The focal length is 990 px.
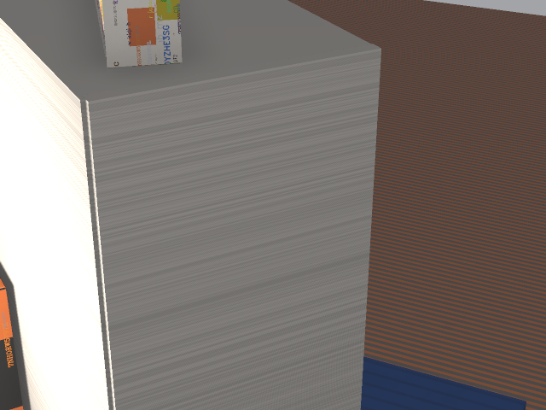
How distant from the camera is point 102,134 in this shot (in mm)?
669

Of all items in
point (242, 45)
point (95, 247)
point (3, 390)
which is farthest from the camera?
point (3, 390)

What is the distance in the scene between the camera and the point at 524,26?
5087 millimetres

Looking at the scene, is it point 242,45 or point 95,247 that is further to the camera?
point 242,45

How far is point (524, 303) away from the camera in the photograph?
9.245 feet

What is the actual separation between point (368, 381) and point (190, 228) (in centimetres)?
64.9

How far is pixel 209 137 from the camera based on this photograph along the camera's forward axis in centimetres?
71.1

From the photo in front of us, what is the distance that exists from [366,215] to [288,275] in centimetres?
8.2

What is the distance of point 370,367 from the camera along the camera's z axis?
1.34m

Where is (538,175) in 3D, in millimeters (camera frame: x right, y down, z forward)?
(956, -106, 3552)

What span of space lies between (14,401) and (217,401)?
0.37 meters

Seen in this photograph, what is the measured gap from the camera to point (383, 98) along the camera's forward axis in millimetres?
4201

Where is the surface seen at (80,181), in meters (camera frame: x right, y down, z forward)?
(-0.137, -0.017, 0.703)

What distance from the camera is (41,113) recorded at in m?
0.76

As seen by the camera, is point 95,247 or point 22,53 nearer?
point 95,247

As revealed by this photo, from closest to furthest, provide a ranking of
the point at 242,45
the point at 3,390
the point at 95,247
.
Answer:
1. the point at 95,247
2. the point at 242,45
3. the point at 3,390

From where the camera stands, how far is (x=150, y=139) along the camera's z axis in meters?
0.69

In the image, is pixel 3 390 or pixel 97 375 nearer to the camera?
pixel 97 375

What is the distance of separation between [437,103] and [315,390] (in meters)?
3.39

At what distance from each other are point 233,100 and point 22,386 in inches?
22.70

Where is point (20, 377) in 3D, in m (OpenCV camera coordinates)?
(-0.290, 0.198, 1.134)

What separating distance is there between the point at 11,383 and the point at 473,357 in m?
1.72

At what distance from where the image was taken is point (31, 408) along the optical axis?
111.2 centimetres
